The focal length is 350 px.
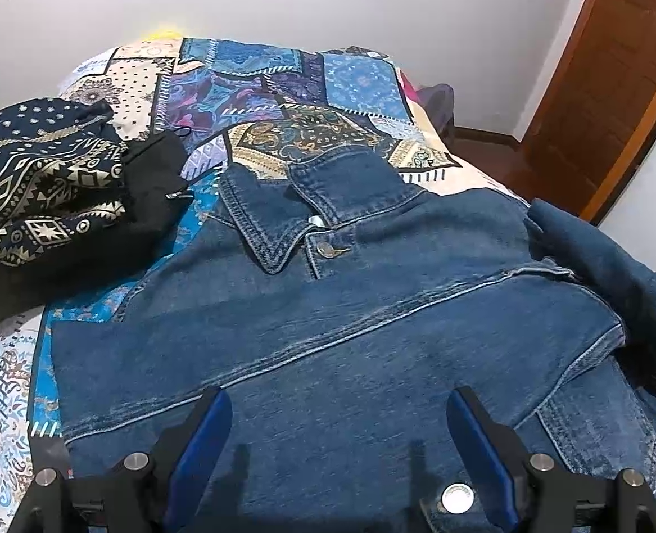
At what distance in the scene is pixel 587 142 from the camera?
144.5 centimetres

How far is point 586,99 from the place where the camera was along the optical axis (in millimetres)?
1378

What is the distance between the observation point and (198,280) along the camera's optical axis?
254 millimetres

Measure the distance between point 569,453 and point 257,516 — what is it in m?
0.17

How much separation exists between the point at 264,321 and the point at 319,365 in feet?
0.18

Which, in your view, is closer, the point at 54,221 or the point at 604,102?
the point at 54,221

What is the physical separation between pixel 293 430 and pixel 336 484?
0.120 ft

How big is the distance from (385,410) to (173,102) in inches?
20.55

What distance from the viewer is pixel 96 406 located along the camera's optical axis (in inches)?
6.93

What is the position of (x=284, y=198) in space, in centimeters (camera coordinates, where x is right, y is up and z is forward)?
(-3.7, 5.8, 29.1)

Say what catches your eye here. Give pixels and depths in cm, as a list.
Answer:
- denim jacket (339, 306): 22.5 cm

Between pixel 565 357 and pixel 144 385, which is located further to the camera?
pixel 144 385

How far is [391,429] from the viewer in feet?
0.52

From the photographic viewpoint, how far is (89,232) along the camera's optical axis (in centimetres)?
23.5

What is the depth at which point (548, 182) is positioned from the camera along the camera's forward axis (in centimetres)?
178.1

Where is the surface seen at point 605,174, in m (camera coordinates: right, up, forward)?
(1.481, 0.549, 1.377)

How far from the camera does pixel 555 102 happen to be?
159.3 centimetres

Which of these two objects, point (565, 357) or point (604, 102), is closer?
point (565, 357)
